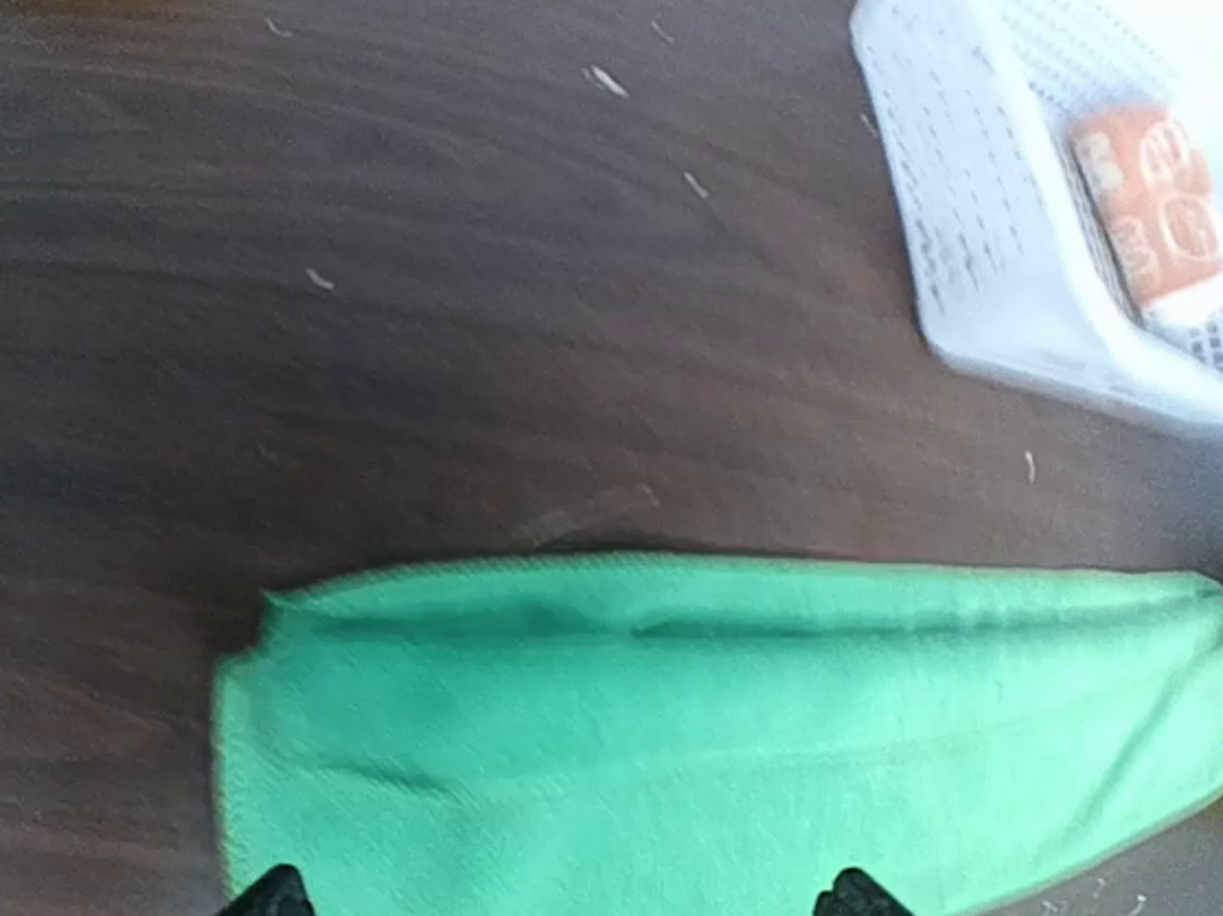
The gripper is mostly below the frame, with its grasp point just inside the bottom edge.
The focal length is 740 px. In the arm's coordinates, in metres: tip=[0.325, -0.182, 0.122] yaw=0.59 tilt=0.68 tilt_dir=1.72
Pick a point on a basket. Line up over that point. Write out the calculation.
Basket: at (983, 73)
Where the gripper would land: (439, 790)
Offset right in the picture ≈ 0.158 m
Offset up in the picture ≈ 0.230 m
Picture right, in the arm's axes = (cos(yaw), sin(yaw)) = (cos(0.59), sin(0.59)) = (0.831, 0.556)
Picture up, in the arm's axes = (-sin(yaw), cos(yaw)) = (-0.556, 0.831)
Move = offset right × picture right + offset up × picture up = 0.158 × (0.831, 0.556) + 0.230 × (-0.556, 0.831) = (0.003, 0.279) m
New position = tip + move = (0.325, -0.182) + (0.003, 0.279) = (0.328, 0.097) m
Distance to move = √(0.003² + 0.279²) = 0.279 m
Lined up to begin with (within 0.02 m)? 0.279 ≥ 0.02, so no
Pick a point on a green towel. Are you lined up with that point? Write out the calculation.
Green towel: at (564, 785)
Where the gripper would land: (439, 790)
Offset right in the picture ≈ 0.037 m
Offset up in the picture ≈ 0.001 m
Picture right, in the arm's axes = (cos(yaw), sin(yaw)) = (cos(0.59), sin(0.59)) = (0.831, 0.556)
Picture up, in the arm's axes = (-sin(yaw), cos(yaw)) = (-0.556, 0.831)
Move = offset right × picture right + offset up × picture up = 0.037 × (0.831, 0.556) + 0.001 × (-0.556, 0.831) = (0.030, 0.021) m
New position = tip + move = (0.325, -0.182) + (0.030, 0.021) = (0.355, -0.161) m
Distance to move = √(0.030² + 0.021²) = 0.037 m
Lined up (within 0.02 m)? 0.037 ≥ 0.02, so no
